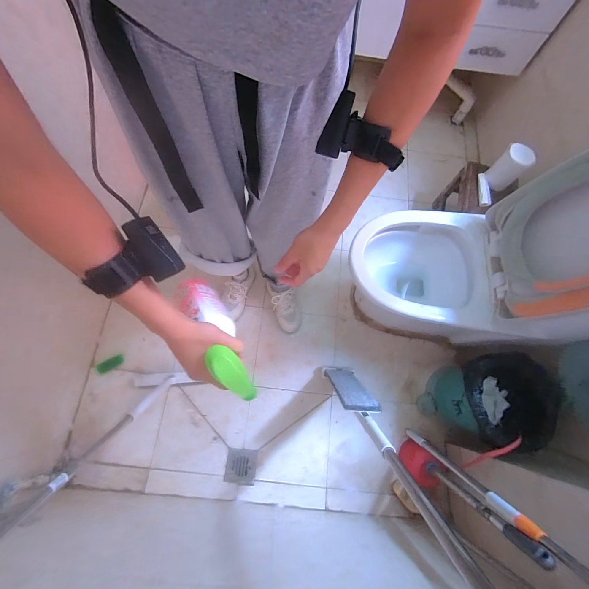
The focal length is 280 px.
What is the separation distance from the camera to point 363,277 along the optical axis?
31.24 inches

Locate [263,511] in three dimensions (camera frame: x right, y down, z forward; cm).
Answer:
(-9.8, 68.0, 87.6)

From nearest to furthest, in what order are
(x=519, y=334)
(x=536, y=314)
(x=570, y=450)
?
(x=536, y=314) → (x=519, y=334) → (x=570, y=450)

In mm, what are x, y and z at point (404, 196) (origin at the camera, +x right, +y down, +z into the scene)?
(527, -470, 1343)

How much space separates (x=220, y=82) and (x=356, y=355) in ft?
3.103

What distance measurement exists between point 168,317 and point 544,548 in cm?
74.1

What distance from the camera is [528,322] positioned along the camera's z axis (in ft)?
2.309

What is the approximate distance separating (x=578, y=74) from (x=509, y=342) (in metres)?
0.985

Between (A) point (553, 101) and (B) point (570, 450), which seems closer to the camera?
(B) point (570, 450)

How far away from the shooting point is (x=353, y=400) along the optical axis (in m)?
0.737

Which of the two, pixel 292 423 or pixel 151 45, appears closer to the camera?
pixel 151 45

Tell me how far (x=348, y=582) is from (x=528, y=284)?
0.800 m

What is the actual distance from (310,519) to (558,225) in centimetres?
101.4

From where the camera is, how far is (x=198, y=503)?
821 mm

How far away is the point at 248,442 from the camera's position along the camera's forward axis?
3.237 feet

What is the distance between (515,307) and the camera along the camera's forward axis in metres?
0.703

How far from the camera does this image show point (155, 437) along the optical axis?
3.170 feet

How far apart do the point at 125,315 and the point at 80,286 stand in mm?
204

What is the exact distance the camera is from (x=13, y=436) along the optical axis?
30.00 inches

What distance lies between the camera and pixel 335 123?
0.338 meters

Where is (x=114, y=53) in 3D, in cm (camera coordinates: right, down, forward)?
(-19.6, -26.3, 30.5)

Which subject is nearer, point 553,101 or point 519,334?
point 519,334

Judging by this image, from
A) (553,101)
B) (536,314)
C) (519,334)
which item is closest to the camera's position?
(536,314)
